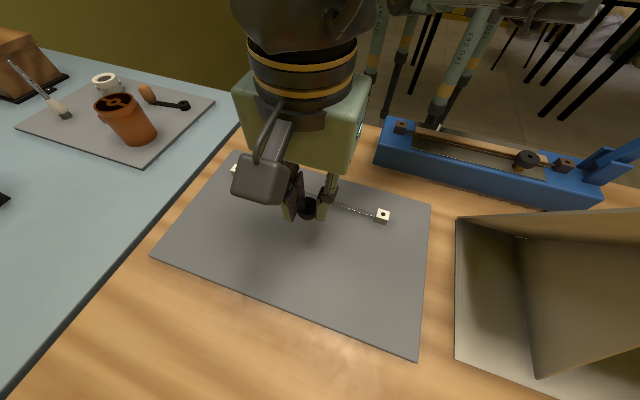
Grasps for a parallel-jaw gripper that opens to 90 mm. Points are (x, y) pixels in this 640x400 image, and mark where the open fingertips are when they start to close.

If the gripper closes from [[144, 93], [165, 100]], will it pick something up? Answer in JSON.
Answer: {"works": true}

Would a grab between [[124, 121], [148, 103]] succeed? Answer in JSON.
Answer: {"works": false, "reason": "finger_hits_object"}

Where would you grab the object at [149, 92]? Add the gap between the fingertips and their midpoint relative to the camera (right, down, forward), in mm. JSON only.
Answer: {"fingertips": [[142, 109], [164, 93]], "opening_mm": 64, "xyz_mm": [-354, -211, 480]}

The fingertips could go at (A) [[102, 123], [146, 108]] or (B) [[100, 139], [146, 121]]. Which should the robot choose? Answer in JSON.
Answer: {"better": "A", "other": "slips"}

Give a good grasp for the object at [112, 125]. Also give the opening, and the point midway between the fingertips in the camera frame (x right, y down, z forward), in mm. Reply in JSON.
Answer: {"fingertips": [[100, 128], [149, 108]], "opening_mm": 81, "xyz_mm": [-340, -143, 396]}

